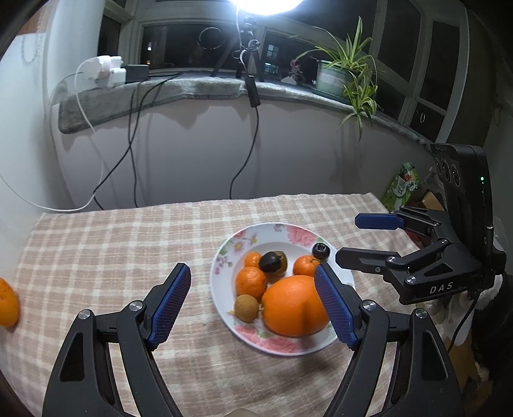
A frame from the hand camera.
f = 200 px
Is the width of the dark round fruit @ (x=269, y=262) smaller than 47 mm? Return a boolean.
true
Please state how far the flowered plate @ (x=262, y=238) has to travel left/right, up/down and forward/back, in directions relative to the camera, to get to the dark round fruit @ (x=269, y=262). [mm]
right: 5, down: 21, back: 55
